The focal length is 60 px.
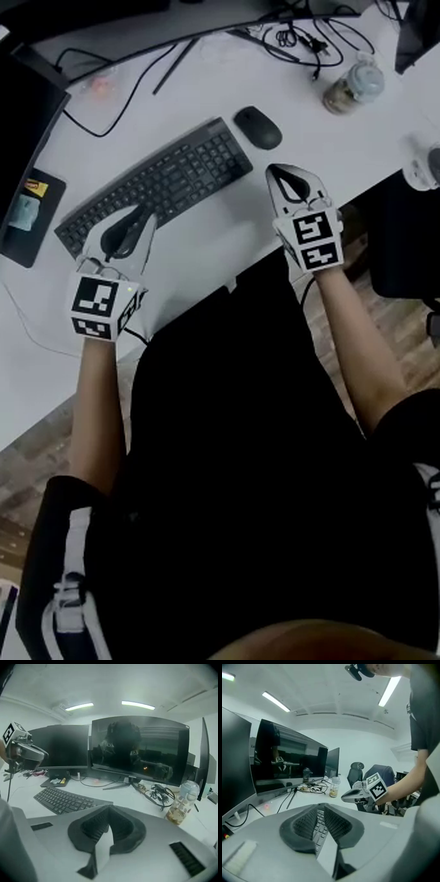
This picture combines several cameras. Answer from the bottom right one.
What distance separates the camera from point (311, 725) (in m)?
2.665

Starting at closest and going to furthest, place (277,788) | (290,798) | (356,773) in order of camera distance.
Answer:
(277,788)
(290,798)
(356,773)

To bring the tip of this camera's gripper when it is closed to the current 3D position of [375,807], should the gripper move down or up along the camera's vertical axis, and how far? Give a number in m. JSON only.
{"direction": "down", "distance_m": 0.103}

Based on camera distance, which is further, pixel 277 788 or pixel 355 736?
pixel 355 736

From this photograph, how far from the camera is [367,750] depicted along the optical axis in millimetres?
2612

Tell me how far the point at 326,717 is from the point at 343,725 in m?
0.930

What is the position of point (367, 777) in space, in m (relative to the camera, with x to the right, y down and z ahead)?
(0.626, 0.084, 1.065)

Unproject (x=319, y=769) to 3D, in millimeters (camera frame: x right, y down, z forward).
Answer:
(-111, -36, 625)

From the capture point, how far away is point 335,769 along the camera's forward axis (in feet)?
2.297

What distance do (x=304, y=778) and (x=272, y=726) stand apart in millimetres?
389

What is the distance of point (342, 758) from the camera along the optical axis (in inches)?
107.08

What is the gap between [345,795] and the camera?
0.297 metres

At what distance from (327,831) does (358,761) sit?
9.325 feet

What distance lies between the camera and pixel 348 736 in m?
2.618

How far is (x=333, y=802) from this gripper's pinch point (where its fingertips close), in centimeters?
41.6

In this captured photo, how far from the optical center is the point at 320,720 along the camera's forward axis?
2.627m

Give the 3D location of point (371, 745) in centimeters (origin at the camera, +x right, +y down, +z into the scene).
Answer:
(184.7, -121.0, 257.5)

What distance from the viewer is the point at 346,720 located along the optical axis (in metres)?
2.561

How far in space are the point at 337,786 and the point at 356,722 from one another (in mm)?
3387

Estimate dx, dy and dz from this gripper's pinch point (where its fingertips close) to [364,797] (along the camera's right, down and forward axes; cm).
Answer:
(14.0, 4.1, 12.3)

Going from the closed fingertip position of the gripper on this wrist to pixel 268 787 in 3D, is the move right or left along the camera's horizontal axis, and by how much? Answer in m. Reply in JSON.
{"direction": "left", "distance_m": 0.305}

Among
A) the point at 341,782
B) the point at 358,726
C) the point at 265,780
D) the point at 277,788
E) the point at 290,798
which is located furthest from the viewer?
the point at 358,726

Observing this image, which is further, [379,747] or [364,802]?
[379,747]

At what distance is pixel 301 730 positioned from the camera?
2.710 metres

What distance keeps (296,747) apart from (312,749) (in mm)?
140

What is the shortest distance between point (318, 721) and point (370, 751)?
2.810 meters
